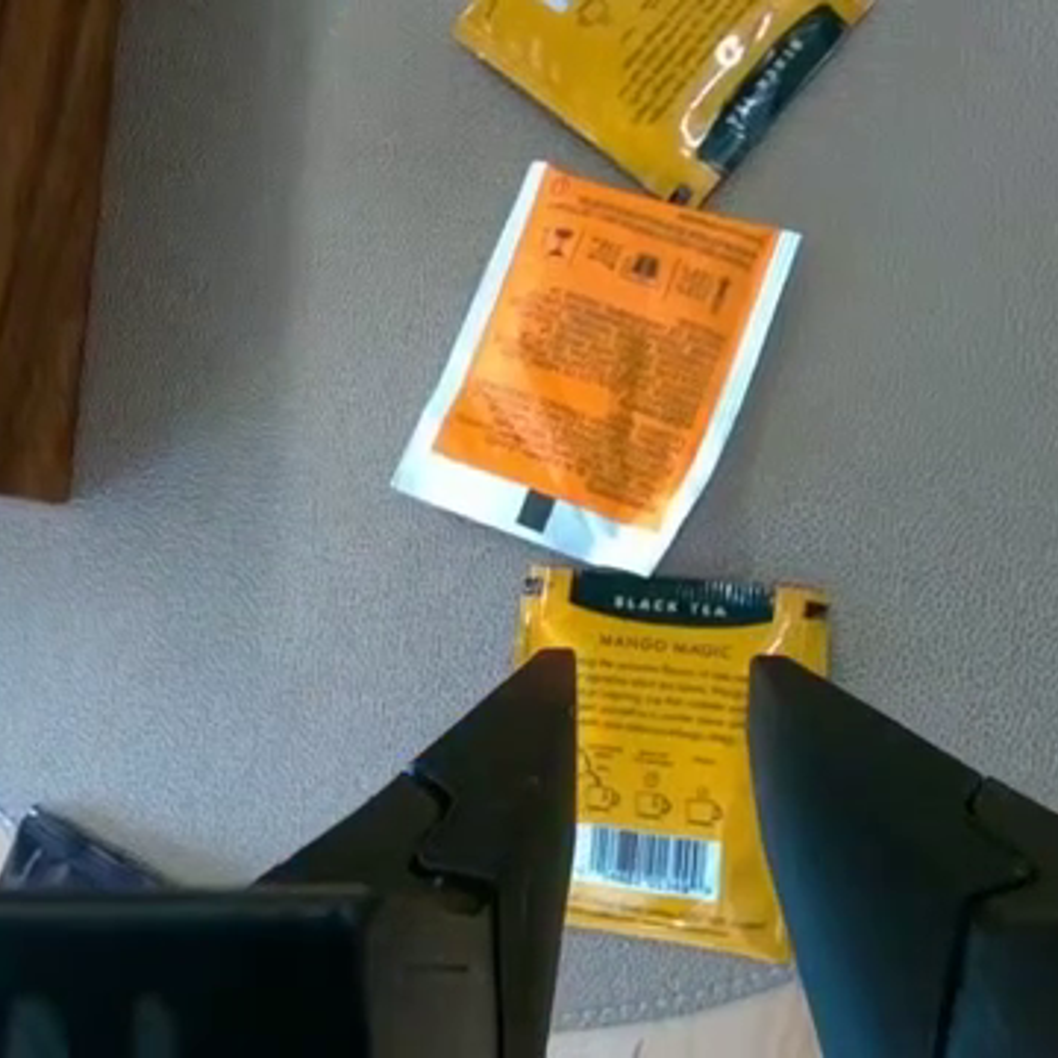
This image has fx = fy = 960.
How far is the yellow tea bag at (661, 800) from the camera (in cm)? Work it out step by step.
Real size ≈ 7.6 cm
Endpoints: (651, 939), (678, 581)
Size in pixels = √((678 - 651)² + (939 - 581)²) = 359 px
Distance from the camera = focal length · real size / size in pixels = 960 · 7.6 / 359 = 20.3 cm
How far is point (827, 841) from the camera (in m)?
0.081
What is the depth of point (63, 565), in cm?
23.8
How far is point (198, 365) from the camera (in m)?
0.237
